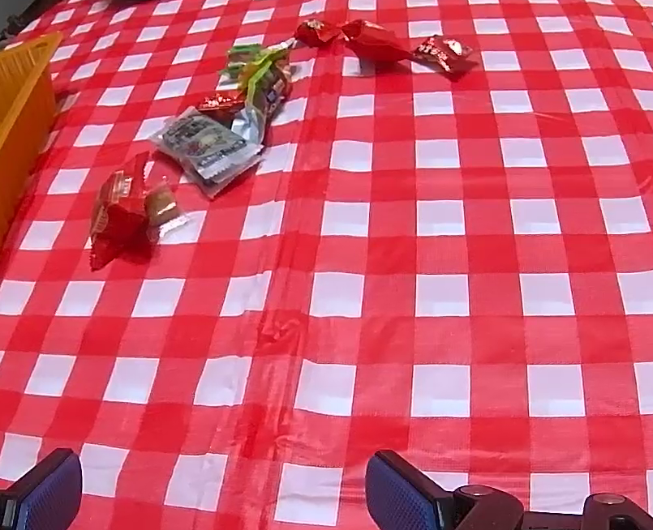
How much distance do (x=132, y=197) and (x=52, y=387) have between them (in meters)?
0.124

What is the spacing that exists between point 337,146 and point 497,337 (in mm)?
176

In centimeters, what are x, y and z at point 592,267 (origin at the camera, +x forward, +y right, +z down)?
(31.3, 14.8, -0.1)

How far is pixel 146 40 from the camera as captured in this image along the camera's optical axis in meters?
0.569

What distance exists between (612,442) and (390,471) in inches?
6.98

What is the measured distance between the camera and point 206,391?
30.1 cm

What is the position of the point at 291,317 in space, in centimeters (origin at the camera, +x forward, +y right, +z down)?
(32.2, -1.8, 2.8)

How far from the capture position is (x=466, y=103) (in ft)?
1.369

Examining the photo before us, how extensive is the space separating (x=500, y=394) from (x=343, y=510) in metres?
0.092

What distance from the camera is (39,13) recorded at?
254.4 centimetres

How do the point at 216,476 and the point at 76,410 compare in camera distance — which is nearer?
the point at 216,476

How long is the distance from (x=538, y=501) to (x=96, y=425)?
0.225 metres

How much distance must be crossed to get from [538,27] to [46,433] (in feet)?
1.580

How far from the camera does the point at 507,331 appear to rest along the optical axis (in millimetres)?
299

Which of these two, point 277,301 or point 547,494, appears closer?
point 547,494

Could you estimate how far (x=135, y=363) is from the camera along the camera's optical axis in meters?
0.321

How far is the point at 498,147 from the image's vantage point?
384mm

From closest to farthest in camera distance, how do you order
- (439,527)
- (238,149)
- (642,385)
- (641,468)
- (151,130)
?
(439,527)
(641,468)
(642,385)
(238,149)
(151,130)

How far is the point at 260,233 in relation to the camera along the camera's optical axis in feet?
1.198

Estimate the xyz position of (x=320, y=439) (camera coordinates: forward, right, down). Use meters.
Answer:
(0.276, -0.001, 0.081)

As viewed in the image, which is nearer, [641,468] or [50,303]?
[641,468]

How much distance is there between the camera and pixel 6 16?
95.39 inches

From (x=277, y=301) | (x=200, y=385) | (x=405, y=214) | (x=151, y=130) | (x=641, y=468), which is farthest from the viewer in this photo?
(x=151, y=130)
